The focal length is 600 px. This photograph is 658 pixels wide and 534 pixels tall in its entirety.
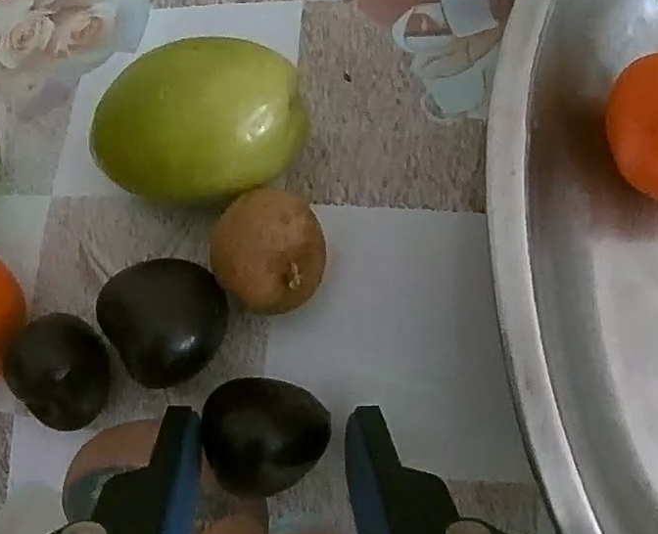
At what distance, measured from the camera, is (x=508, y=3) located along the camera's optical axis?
14.8 centimetres

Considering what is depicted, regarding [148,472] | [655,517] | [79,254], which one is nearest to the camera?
[148,472]

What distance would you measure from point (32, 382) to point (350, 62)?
110mm

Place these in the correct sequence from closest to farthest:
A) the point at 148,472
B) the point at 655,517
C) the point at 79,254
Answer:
the point at 148,472
the point at 655,517
the point at 79,254

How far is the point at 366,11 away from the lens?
0.499ft

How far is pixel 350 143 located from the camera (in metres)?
0.145

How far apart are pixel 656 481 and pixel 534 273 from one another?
62 mm

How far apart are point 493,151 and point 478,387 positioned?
0.052 meters

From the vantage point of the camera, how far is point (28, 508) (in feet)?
0.429

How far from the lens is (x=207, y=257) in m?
0.142

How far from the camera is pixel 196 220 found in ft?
0.474

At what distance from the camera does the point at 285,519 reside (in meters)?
0.125

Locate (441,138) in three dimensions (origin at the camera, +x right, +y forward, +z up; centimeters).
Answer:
(2.8, 14.2, 3.1)

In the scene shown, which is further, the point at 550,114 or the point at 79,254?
the point at 79,254

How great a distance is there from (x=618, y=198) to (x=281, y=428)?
0.307 feet

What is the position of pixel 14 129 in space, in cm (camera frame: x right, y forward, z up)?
(-9.3, 15.9, 4.2)

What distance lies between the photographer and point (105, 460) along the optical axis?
133 millimetres

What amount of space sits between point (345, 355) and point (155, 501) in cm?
5.8

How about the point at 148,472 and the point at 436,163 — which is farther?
the point at 436,163

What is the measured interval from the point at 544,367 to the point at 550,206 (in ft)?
0.119

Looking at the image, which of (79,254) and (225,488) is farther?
(79,254)

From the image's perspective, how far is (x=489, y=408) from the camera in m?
0.126

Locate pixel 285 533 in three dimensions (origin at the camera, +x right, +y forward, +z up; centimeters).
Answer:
(-0.9, 12.4, -5.9)
